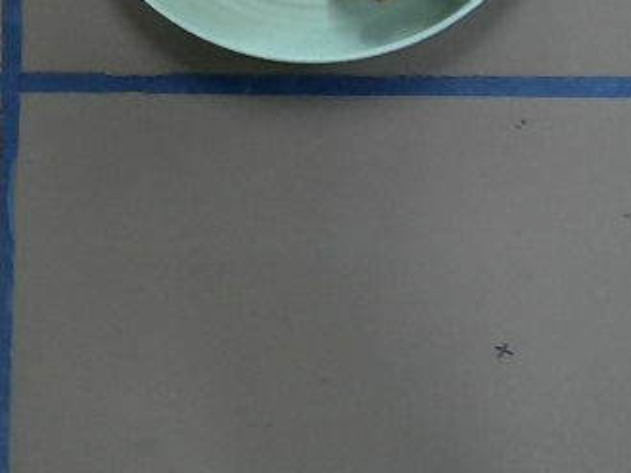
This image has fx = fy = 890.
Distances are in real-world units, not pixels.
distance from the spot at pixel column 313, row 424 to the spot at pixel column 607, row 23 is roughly 9 inches
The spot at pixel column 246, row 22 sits 16 inches from the camera.
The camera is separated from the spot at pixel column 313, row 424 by 17 inches.
